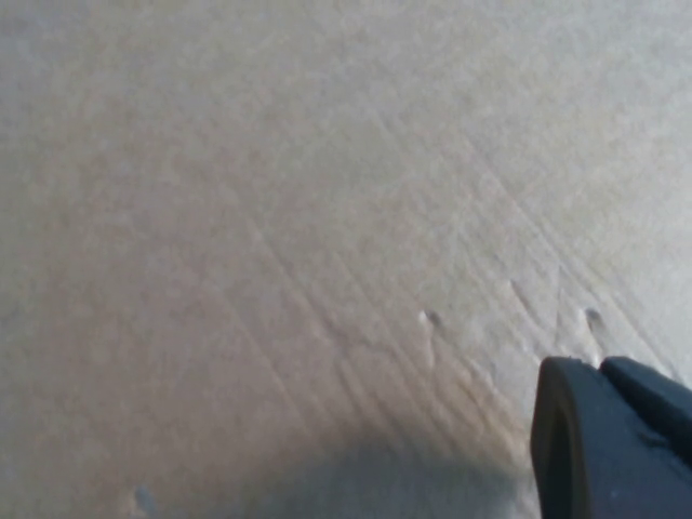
Q: distance between the spot at x=333, y=463 and the spot at x=370, y=117, in centimeters?
=> About 9 centimeters, straight-line.
Q: distance between the spot at x=110, y=45 and the spot at x=120, y=292, in centimeters?
=> About 7 centimeters, straight-line.
Q: distance between the spot at x=471, y=70 and the spot at x=511, y=155, in centimeters?
=> About 3 centimeters, straight-line.
Can you tell how far the spot at x=110, y=45 is from the camera, in centimeters?
=> About 18 centimeters from the camera.
Which of the spot at x=120, y=292 and the spot at x=362, y=130 is the camera farther from?
=> The spot at x=362, y=130 is farther.
From where the camera stands, is the spot at x=333, y=463 or the spot at x=471, y=70 closer?
=> I'd say the spot at x=333, y=463.
